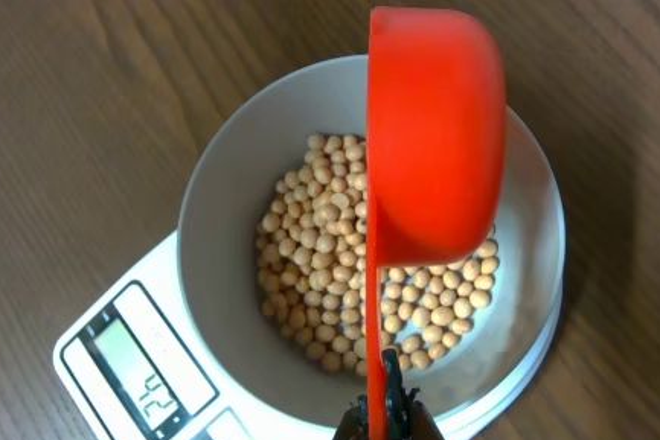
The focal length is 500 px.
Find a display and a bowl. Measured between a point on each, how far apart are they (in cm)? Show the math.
Display: at (137, 376), depth ≈ 22.2 cm
Bowl: at (313, 102), depth ≈ 17.3 cm
Difference in the image plane ≈ 13.6 cm
Depth difference = 22.2 - 17.3 = 4.9 cm
Straight-line distance = sqrt(difference in the image plane^2 + depth difference^2) = sqrt(13.6^2 + 4.9^2) = 14.5 cm
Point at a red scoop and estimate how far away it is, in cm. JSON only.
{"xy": [435, 98], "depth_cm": 9.9}
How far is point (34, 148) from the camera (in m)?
0.271
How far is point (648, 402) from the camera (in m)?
0.210
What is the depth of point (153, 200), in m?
0.256
